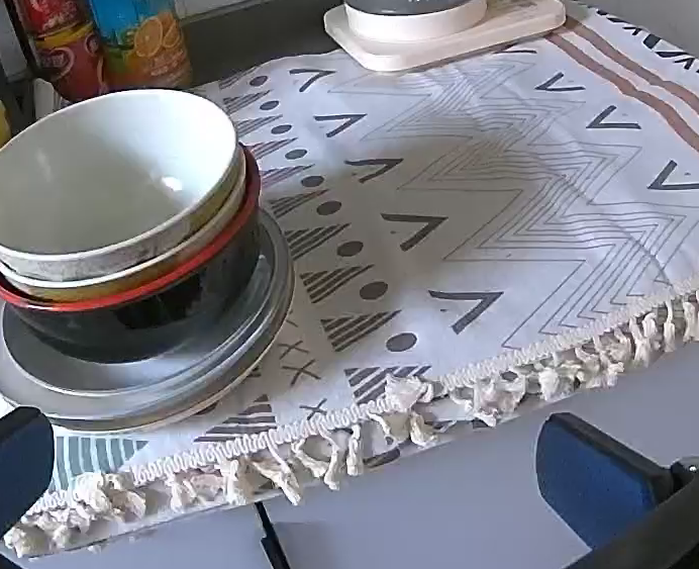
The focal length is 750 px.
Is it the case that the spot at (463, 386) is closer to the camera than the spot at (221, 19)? Yes.
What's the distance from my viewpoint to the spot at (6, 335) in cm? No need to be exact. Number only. 42
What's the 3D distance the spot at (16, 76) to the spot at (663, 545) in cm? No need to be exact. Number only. 81
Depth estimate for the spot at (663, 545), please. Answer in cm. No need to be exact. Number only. 7
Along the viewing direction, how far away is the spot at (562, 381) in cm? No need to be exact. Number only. 44
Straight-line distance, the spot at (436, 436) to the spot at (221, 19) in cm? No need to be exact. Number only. 55
